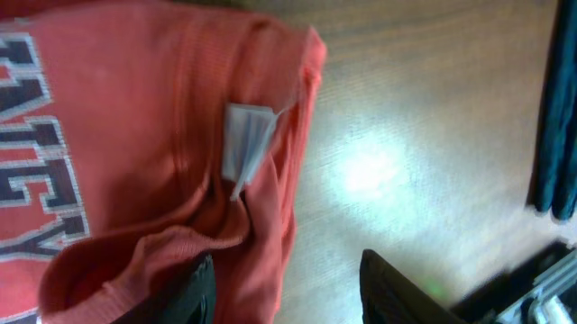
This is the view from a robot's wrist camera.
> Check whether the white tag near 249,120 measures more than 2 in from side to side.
no
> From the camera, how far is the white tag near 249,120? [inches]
Roughly 6.1 in.
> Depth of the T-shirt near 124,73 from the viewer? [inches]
The T-shirt near 124,73 sits about 6.1 in away.
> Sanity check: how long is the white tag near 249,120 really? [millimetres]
I'd guess 46 mm.
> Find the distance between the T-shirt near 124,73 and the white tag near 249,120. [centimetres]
Somewhere around 7.1 cm.
